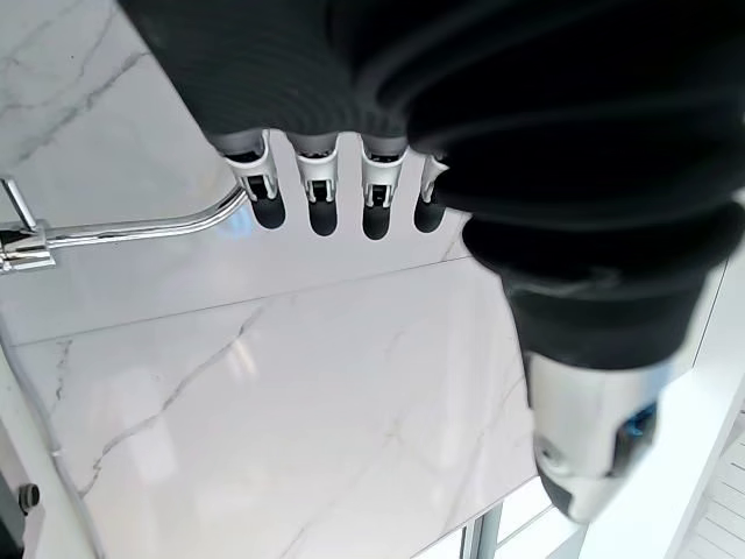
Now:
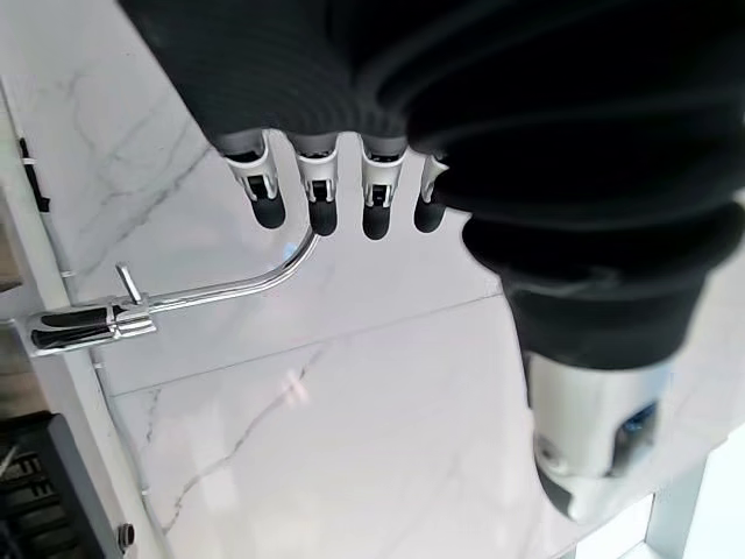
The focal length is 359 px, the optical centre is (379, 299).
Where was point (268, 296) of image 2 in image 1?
[202, 243]
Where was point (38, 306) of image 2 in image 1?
out of view
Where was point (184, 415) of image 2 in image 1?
[102, 370]
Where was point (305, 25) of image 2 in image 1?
on the gripper
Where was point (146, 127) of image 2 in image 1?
[53, 28]
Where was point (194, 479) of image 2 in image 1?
[116, 439]
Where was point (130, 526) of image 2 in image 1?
[35, 487]
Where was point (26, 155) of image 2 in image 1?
out of view
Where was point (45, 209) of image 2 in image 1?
out of view
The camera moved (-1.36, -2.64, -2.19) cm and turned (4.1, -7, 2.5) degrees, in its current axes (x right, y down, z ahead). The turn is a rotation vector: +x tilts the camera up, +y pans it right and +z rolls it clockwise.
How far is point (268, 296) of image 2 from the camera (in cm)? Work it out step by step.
In image 1: (202, 243)
Lens distortion: small
Without the rotation = (202, 243) rotated by (-4.1, 7, -2.5) degrees = (253, 278)
Shift in y = 278 - 296 = -18 px
Pixels from centre = 278 - 299 = -21 px
Depth = (focal length · move down - pixels from centre · move ahead) / shift = (359 · (-2.64) - (-21) · (-2.19)) / (-18) = (-947.76 - 45.99) / (-18) = -993.75 / (-18) = 55.2 cm
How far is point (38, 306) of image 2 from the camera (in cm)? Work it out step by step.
In image 1: out of view, so can't triangulate
Depth by eye ≈ 34.8 cm
